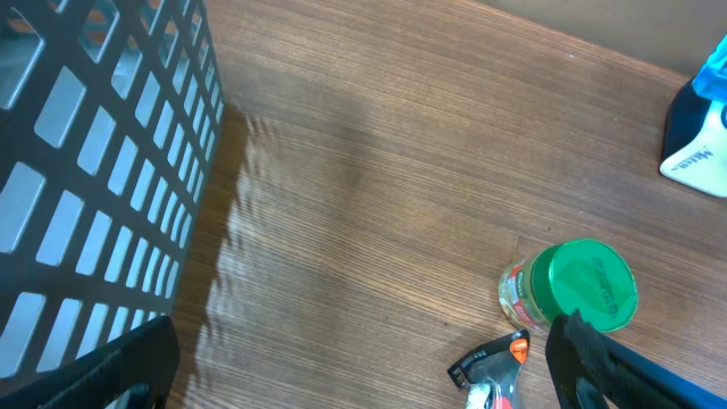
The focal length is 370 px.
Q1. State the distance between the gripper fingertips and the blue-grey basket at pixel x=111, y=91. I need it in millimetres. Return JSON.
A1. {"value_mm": 141}

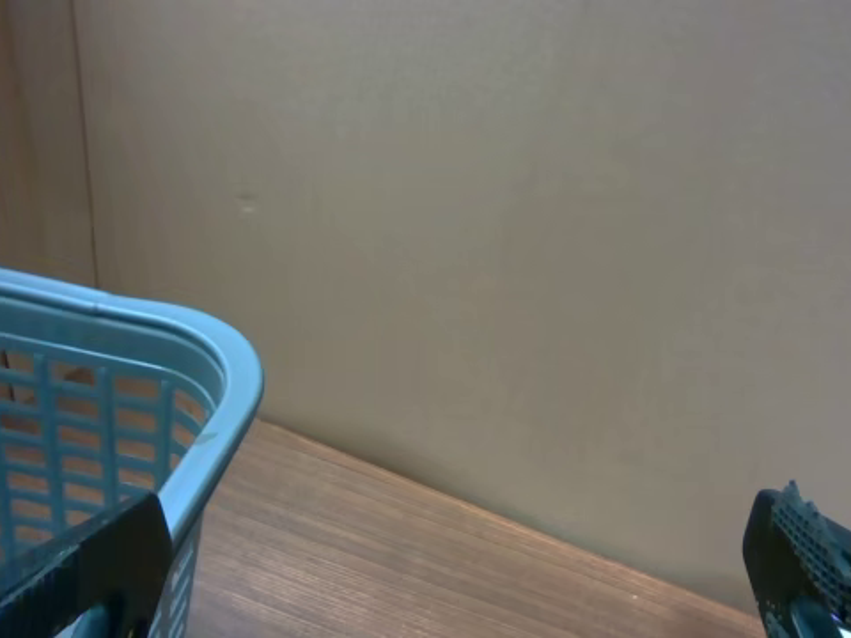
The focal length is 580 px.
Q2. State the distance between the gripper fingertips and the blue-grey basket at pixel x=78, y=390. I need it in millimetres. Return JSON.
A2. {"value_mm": 319}

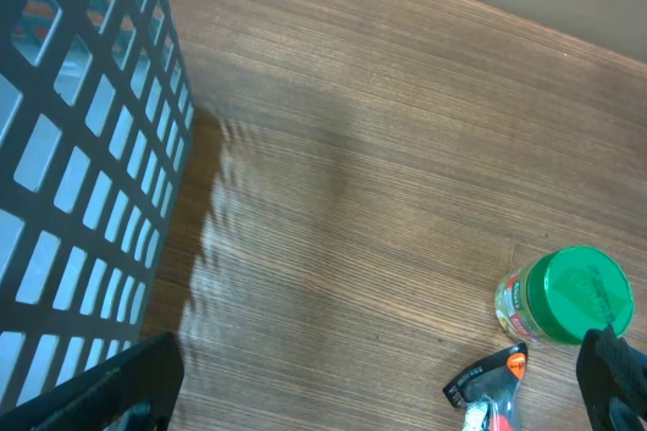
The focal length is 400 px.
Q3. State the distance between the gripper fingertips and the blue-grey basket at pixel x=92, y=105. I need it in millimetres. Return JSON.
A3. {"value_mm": 165}

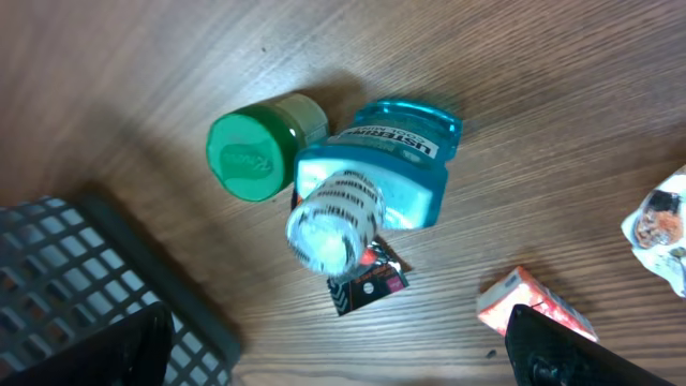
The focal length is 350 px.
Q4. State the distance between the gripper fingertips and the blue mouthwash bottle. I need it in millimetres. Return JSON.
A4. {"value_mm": 76}

